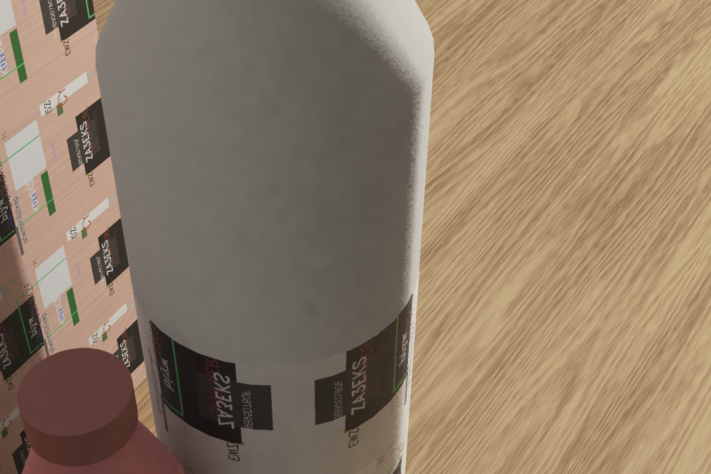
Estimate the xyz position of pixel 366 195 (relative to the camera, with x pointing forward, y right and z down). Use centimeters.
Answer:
(29.4, 0.3, -1.1)

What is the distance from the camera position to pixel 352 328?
325mm

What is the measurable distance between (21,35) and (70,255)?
0.319 feet

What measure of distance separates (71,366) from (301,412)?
0.068m

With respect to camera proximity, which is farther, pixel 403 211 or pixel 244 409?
pixel 244 409

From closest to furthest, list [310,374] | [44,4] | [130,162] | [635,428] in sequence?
[130,162] < [310,374] < [44,4] < [635,428]

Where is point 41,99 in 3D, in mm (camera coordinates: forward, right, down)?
(390, -105, -46)

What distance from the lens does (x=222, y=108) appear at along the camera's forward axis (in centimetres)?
27.1

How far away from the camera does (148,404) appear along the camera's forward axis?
0.512 m

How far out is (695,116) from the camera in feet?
2.201

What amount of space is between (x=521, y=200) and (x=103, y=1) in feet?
1.030

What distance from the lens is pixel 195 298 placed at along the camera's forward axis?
313 millimetres

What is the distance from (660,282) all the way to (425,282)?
0.377 ft

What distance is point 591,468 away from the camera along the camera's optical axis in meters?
0.490

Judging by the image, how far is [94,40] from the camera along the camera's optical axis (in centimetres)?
40.3

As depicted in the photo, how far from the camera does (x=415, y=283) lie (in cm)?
35.0

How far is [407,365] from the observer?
0.370 m

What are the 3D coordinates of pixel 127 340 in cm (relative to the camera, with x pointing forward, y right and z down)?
(49.6, -9.7, 4.4)

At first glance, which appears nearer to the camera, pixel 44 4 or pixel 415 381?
pixel 44 4

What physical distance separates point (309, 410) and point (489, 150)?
33.1 centimetres

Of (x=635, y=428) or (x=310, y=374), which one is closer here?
(x=310, y=374)

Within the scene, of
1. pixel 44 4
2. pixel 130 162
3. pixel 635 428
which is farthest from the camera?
pixel 635 428

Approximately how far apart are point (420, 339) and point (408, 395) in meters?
0.156
